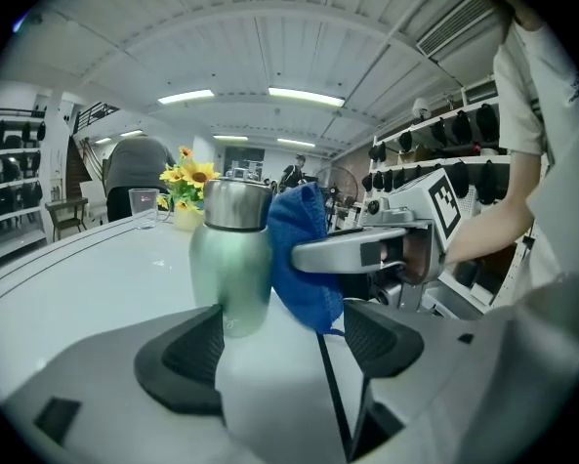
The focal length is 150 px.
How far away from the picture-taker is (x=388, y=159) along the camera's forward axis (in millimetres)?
1597

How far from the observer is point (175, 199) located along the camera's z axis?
11.34 inches

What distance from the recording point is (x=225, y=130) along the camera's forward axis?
160.41 inches

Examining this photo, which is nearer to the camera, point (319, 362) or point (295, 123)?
point (319, 362)

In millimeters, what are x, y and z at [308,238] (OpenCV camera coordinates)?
(17, 6, 135)

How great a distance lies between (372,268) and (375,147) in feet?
7.534

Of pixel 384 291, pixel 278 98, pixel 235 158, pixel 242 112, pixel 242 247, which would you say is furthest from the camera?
pixel 235 158

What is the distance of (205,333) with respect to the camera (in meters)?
0.061

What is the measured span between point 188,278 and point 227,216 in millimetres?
150

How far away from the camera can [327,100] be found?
180.9 cm

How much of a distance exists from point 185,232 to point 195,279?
0.928ft

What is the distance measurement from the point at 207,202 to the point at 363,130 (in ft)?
14.600

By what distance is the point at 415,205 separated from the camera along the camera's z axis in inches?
4.89

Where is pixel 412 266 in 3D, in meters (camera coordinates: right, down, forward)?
(0.125, 0.035, 0.124)

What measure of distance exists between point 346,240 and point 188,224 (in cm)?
35.5

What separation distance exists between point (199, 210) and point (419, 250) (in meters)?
0.364

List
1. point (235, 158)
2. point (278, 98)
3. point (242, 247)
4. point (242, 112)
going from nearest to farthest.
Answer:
1. point (242, 247)
2. point (278, 98)
3. point (242, 112)
4. point (235, 158)

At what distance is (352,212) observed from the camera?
2684mm

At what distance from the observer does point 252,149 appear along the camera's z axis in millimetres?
4650

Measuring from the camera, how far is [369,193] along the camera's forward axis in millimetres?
1970

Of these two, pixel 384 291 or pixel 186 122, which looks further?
pixel 186 122

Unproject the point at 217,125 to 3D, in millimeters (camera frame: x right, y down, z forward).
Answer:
(-2323, -3468, 3822)

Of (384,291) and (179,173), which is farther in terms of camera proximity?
(179,173)
